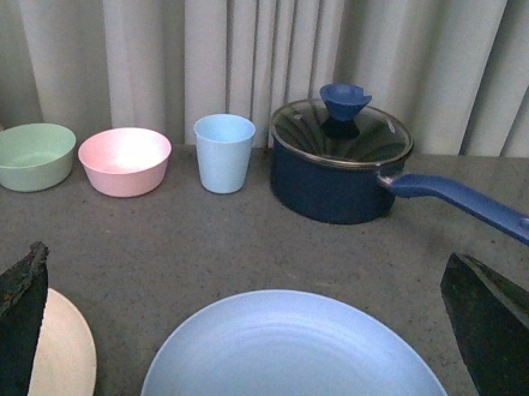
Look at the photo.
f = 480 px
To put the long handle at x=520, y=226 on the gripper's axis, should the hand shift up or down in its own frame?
Down.
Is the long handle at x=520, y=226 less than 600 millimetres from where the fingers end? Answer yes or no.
Yes.
